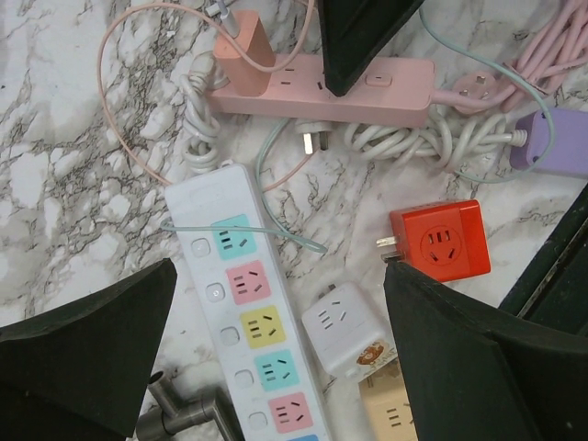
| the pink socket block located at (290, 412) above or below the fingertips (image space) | below |
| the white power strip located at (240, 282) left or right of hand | left |
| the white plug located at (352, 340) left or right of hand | right |
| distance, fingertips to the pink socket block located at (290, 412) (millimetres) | 231 |
